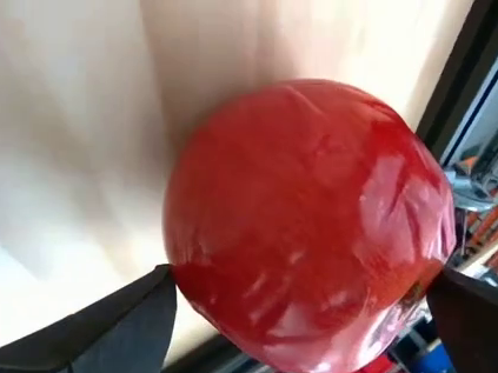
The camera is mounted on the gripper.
The red fruit has a width of 66mm.
The red fruit is at a depth of 80mm.
